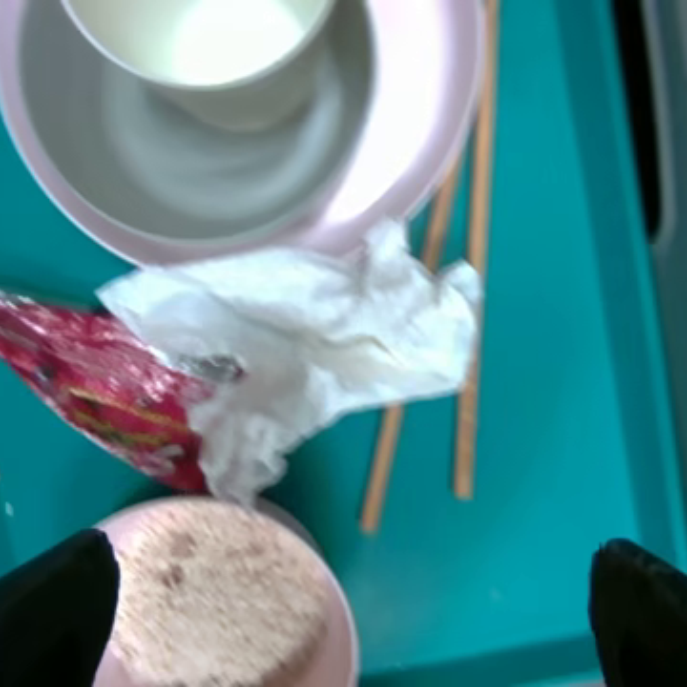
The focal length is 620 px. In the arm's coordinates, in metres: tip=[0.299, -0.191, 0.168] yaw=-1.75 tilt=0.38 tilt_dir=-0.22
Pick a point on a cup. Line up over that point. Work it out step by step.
Cup: at (226, 54)
Spot straight below the gripper: (347, 411)
Gap right in the picture ≈ -0.033 m
Gap up in the picture ≈ 0.104 m
Picture right, in the arm's axes = (cos(yaw), sin(yaw)) = (cos(-1.75), sin(-1.75)) = (-0.178, -0.984)
Picture up, in the arm's axes = (-sin(yaw), cos(yaw)) = (0.984, -0.178)
Move = gap right × picture right + gap up × picture up = -0.033 × (-0.178, -0.984) + 0.104 × (0.984, -0.178) = (0.108, 0.014) m
Goal = tip + move = (0.299, -0.191) + (0.108, 0.014) = (0.407, -0.177) m
Length of the move = √(0.108² + 0.014²) = 0.109 m
Lined up to begin with (within 0.02 m)? 0.109 ≥ 0.02, so no
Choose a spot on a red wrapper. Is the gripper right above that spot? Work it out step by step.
Red wrapper: at (111, 388)
Spot straight below the gripper: (347, 411)
Gap right in the picture ≈ -0.094 m
Gap up in the picture ≈ 0.004 m
Picture right, in the arm's axes = (cos(yaw), sin(yaw)) = (cos(-1.75), sin(-1.75)) = (-0.178, -0.984)
Picture up, in the arm's axes = (-sin(yaw), cos(yaw)) = (0.984, -0.178)
Move = gap right × picture right + gap up × picture up = -0.094 × (-0.178, -0.984) + 0.004 × (0.984, -0.178) = (0.021, 0.092) m
Goal = tip + move = (0.299, -0.191) + (0.021, 0.092) = (0.320, -0.099) m
Length of the move = √(0.021² + 0.092²) = 0.094 m
Lined up (within 0.02 m)? 0.094 ≥ 0.02, so no
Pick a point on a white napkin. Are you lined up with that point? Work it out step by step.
White napkin: at (348, 333)
Spot straight below the gripper: (347, 411)
Gap right in the picture ≈ 0.000 m
Gap up in the picture ≈ 0.028 m
Picture right, in the arm's axes = (cos(yaw), sin(yaw)) = (cos(-1.75), sin(-1.75)) = (-0.178, -0.984)
Picture up, in the arm's axes = (-sin(yaw), cos(yaw)) = (0.984, -0.178)
Move = gap right × picture right + gap up × picture up = 0.000 × (-0.178, -0.984) + 0.028 × (0.984, -0.178) = (0.028, -0.005) m
Goal = tip + move = (0.299, -0.191) + (0.028, -0.005) = (0.327, -0.196) m
Length of the move = √(0.028² + (-0.005)²) = 0.028 m
Lined up (within 0.02 m)? 0.028 ≥ 0.02, so no
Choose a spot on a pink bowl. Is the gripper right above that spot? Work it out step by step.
Pink bowl: at (344, 636)
Spot straight below the gripper: (347, 411)
Gap right in the picture ≈ 0.000 m
Gap up in the picture ≈ -0.092 m
Picture right, in the arm's axes = (cos(yaw), sin(yaw)) = (cos(-1.75), sin(-1.75)) = (-0.178, -0.984)
Picture up, in the arm's axes = (-sin(yaw), cos(yaw)) = (0.984, -0.178)
Move = gap right × picture right + gap up × picture up = 0.000 × (-0.178, -0.984) + (-0.092) × (0.984, -0.178) = (-0.091, 0.016) m
Goal = tip + move = (0.299, -0.191) + (-0.091, 0.016) = (0.208, -0.175) m
Length of the move = √((-0.091)² + 0.016²) = 0.092 m
Lined up (within 0.02 m)? 0.092 ≥ 0.02, so no
